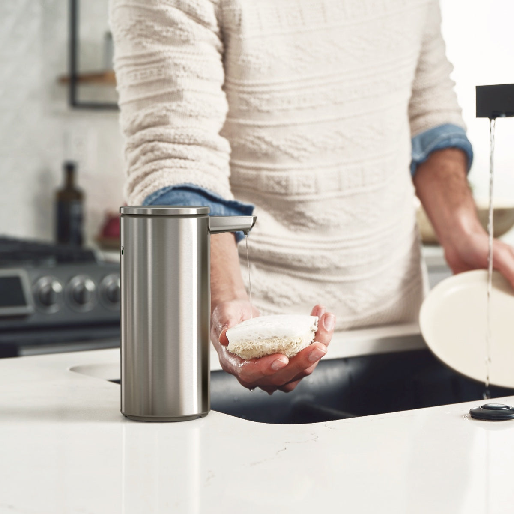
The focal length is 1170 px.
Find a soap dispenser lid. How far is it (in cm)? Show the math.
Position in the image: (164, 210)
Opposite edges: (120, 210), (209, 210)
Span in pixels = 209 - 120 = 89 px
Real span ~ 7.7 cm
Depth = focal length * real span / span in pixels = 1170 * 7.7 / 89 = 101.2 cm
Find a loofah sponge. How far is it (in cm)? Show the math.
Position in the image: (272, 336)
Opposite edges: (228, 342), (317, 328)
Span in pixels = sqrt((317 - 228)**2 + (342 - 328)**2) = 90 px
Real span ~ 7.9 cm
Depth = focal length * real span / span in pixels = 1170 * 7.9 / 90 = 102.7 cm
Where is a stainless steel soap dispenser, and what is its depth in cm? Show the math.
Position in the image: (167, 309)
Opposite edges: (159, 419), (174, 205)
Span in pixels = sqrt((174 - 159)**2 + (419 - 205)**2) = 215 px
Real span ~ 18.6 cm
Depth = focal length * real span / span in pixels = 1170 * 18.6 / 215 = 101.2 cm
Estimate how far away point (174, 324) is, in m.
1.005
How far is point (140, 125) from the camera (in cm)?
141.7
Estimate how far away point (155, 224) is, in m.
1.005
